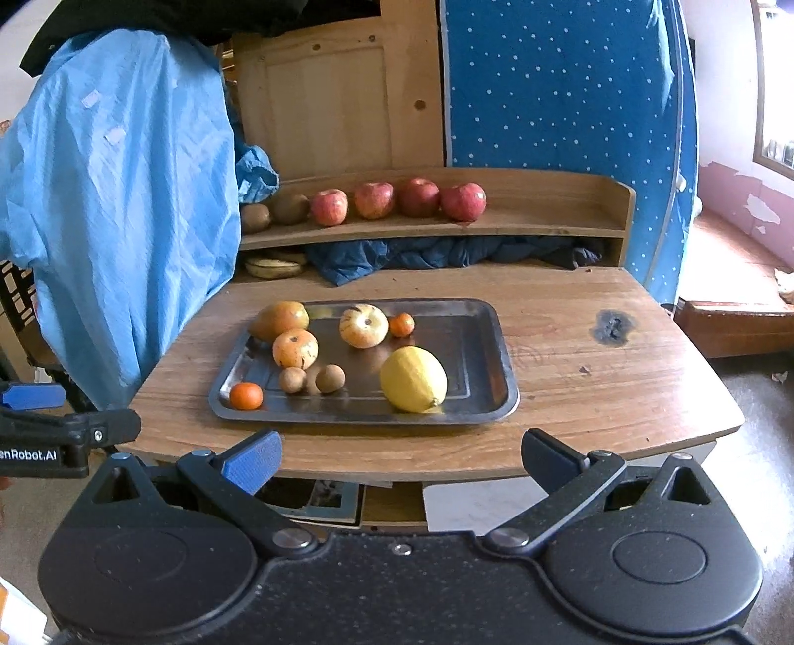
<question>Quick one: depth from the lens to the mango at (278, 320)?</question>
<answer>roughly 39.9 cm</answer>
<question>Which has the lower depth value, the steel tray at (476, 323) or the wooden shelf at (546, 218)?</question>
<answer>the steel tray</answer>
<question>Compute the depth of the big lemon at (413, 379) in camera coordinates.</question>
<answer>roughly 31.1 cm</answer>
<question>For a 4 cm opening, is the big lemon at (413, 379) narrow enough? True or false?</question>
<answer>false</answer>
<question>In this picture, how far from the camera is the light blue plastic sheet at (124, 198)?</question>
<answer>roughly 34.5 cm</answer>
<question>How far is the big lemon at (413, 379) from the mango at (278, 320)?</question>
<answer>roughly 18.0 cm</answer>
